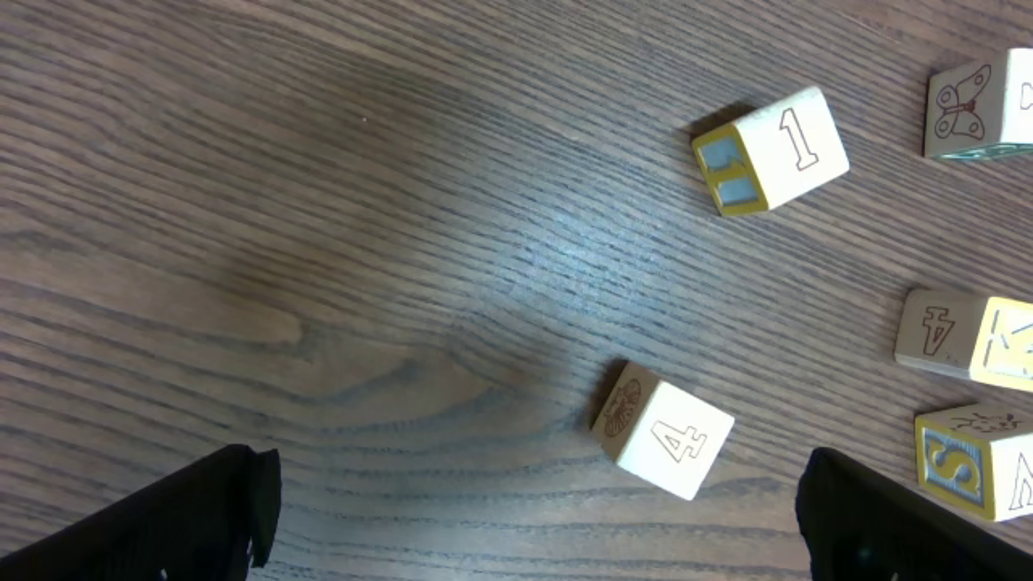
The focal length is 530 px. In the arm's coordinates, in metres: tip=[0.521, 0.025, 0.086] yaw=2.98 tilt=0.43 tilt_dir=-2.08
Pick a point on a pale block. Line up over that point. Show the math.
Pale block: pixel (662, 430)
Where the gripper would land: (477, 376)
Offset right in the picture ≈ 0.056 m
Offset up in the picture ≈ -0.011 m
Picture right, in the arm's axes = (cos(yaw), sin(yaw)) = (cos(2.98), sin(2.98)) = (-0.987, 0.161)
Picture up, in the arm's axes = (-sin(yaw), cos(yaw)) = (-0.161, -0.987)
Move = offset right × picture right + offset up × picture up = 0.056 × (-0.987, 0.161) + (-0.011) × (-0.161, -0.987) = (-0.054, 0.020) m
Target = tip + move = (0.521, 0.025) + (-0.054, 0.020) = (0.467, 0.045) m
Distance to move = √((-0.054)² + 0.020²) = 0.058 m
Lined up to begin with (within 0.02 m)? 0.058 ≥ 0.02, so no
